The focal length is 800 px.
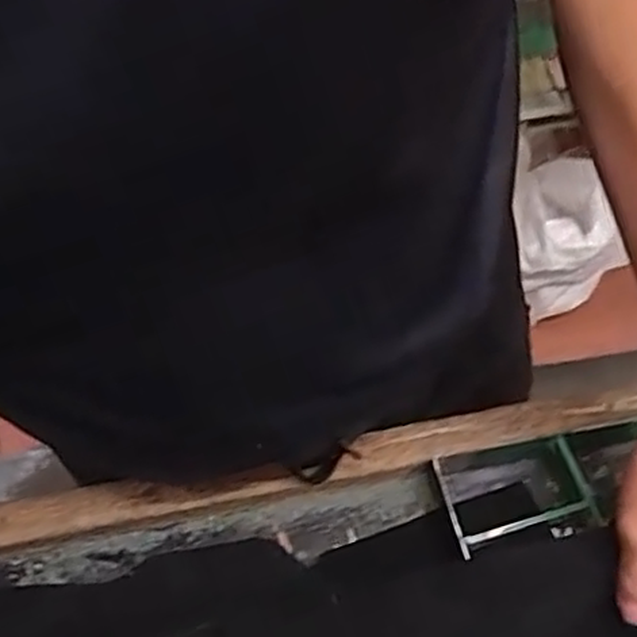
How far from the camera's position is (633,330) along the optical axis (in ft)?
5.258

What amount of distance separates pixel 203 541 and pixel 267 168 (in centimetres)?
31.5

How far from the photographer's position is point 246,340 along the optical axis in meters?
0.300

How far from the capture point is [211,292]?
0.885ft

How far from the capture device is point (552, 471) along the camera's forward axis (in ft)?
1.673

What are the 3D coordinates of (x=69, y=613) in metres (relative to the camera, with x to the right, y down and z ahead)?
(-0.148, 0.175, 0.448)

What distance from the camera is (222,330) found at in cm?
29.0

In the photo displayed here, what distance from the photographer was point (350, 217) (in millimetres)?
271

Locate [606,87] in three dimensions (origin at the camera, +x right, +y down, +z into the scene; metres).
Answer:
(0.132, -0.102, 0.392)

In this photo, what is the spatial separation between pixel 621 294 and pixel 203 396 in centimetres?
144.5

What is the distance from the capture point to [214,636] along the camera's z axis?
40.8 centimetres

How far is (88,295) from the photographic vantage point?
0.807ft

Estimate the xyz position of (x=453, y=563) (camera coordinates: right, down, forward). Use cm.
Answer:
(7.9, 14.3, 44.5)

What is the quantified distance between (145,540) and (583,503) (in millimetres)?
272

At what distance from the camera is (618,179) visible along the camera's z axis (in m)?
0.406
